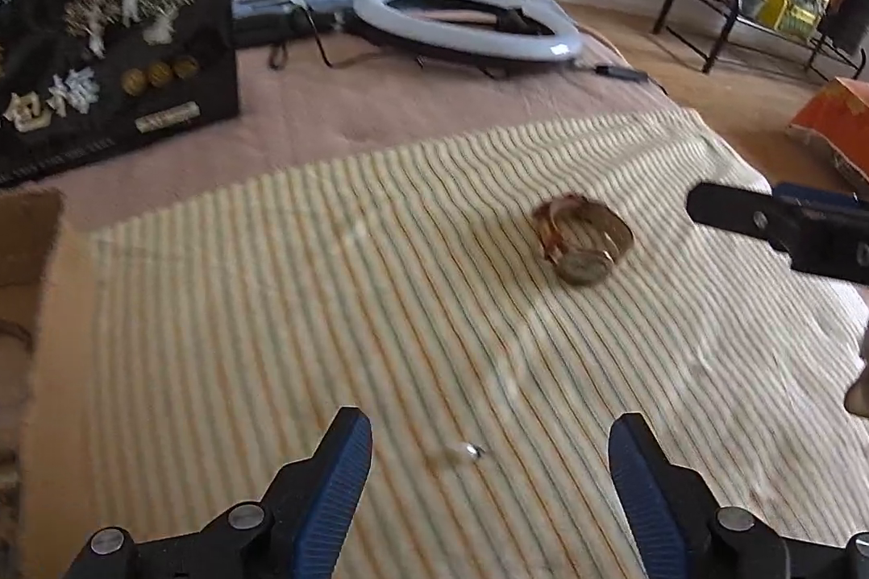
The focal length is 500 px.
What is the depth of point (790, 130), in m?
1.432
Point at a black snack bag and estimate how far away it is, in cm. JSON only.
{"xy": [104, 52], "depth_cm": 22.9}
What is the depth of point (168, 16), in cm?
24.4
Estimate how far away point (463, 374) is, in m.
0.232
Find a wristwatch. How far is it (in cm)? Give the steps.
Location: (588, 227)
Edge pixels: (545, 202), (611, 269)
Apparent span = sqrt((611 - 545)^2 + (269 - 202)^2) = 94 px
Physical span: about 5.6 cm
Depth = focal length * physical span / apparent span = 500 * 5.6 / 94 = 29.8 cm
